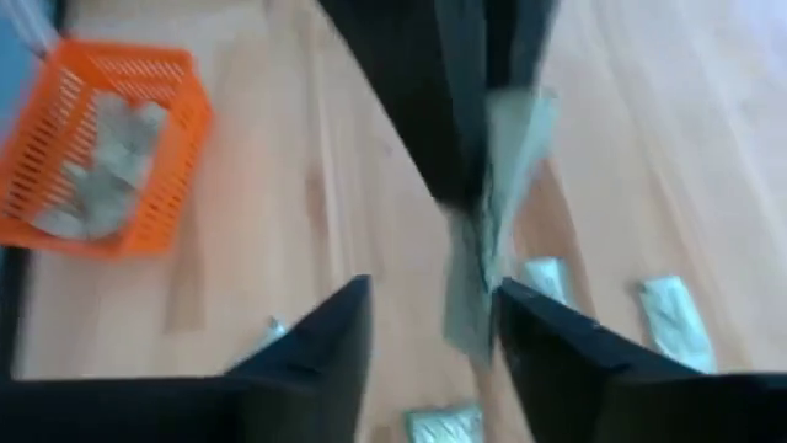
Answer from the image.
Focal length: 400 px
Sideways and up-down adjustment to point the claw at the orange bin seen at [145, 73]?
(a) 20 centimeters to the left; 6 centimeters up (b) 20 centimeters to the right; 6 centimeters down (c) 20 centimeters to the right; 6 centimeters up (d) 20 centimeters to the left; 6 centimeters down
(a)
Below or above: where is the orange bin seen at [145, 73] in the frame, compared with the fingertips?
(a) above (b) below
(a)
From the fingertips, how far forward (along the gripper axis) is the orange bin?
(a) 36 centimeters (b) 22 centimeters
(b)
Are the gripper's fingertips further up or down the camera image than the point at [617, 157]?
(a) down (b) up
(a)
